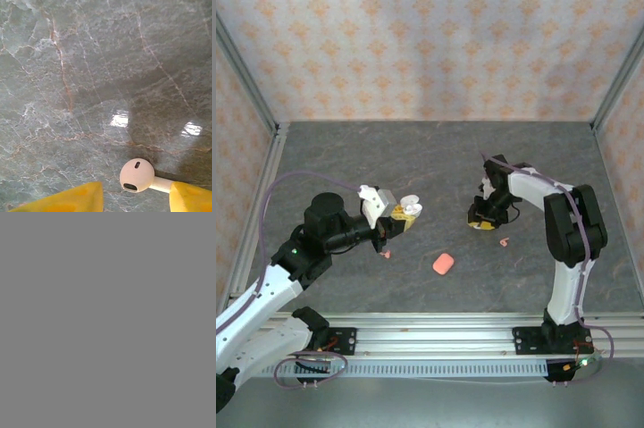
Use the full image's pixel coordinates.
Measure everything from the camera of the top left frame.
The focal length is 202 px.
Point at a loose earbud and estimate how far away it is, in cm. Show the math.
Position in the image: (137, 175)
Endpoints: (146, 160), (146, 189)
Span in the image = 189 - 160 = 29 px
Real span ≈ 1.3 cm
Depth = focal length * real span / span in the image = 202 * 1.3 / 29 = 9.1 cm
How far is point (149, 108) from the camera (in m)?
0.082
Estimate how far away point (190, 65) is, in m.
0.067
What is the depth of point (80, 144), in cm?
11.0
